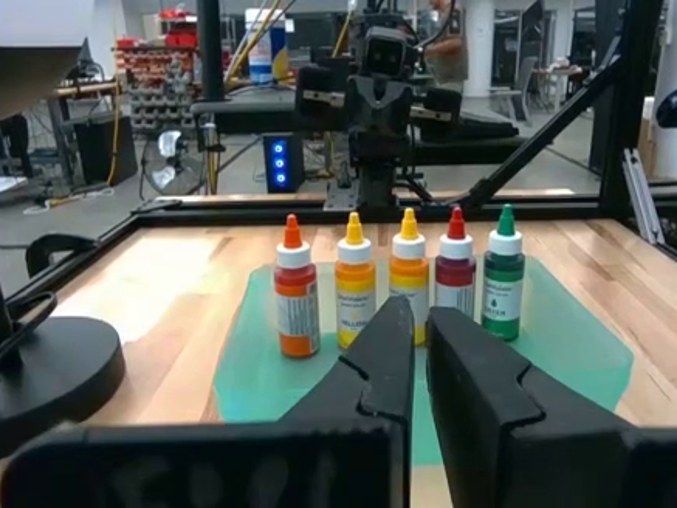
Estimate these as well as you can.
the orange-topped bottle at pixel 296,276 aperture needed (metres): 0.035
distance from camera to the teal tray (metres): 0.413
